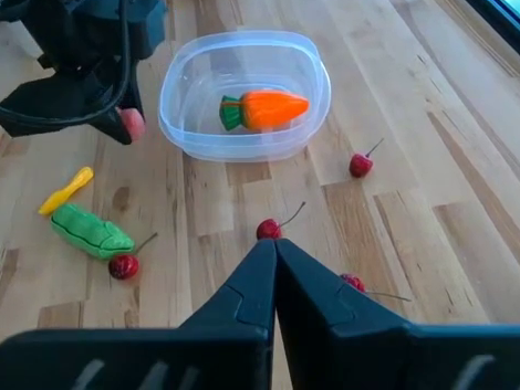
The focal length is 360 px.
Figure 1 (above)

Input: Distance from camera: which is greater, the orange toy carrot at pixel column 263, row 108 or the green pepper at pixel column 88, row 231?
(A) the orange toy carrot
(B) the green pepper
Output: (A) the orange toy carrot
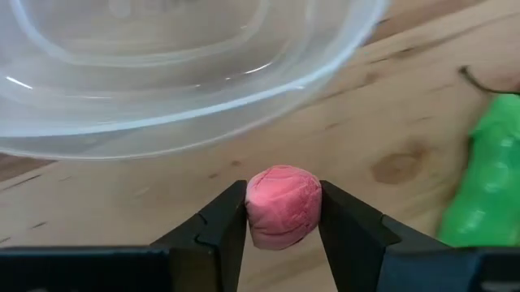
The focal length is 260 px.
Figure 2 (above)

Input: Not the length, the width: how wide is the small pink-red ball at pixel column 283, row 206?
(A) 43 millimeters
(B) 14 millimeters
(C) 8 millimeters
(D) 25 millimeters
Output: (D) 25 millimeters
